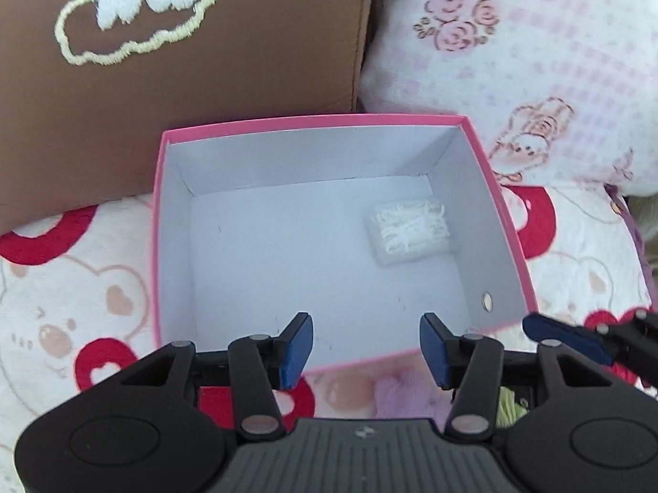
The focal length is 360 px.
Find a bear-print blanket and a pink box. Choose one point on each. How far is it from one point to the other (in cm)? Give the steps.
Bear-print blanket: pixel (62, 293), depth ≈ 27.8 cm
Pink box: pixel (262, 206), depth ≈ 36.5 cm
Gap in the image plane ≈ 23.4 cm
Depth gap = 36.5 − 27.8 = 8.7 cm
Straight-line distance = √(gap in the image plane² + depth gap²) = √(23.4² + 8.7²) = 25.0 cm
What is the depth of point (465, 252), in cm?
36.0
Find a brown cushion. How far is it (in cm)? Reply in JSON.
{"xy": [68, 135], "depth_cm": 23.1}
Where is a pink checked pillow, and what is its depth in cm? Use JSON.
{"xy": [589, 66], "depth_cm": 29.9}
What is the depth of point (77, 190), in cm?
28.4
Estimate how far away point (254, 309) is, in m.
0.322
